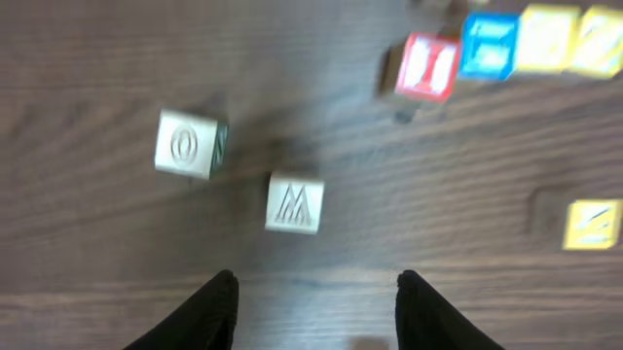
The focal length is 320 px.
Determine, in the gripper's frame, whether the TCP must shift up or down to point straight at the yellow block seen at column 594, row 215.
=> Down.
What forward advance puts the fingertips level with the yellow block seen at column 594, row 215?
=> Roughly 8.7 cm.
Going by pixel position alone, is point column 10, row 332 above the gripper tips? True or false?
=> False.
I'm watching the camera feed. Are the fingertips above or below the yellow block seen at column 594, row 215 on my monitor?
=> Below.
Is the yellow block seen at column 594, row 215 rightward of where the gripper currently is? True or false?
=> True.
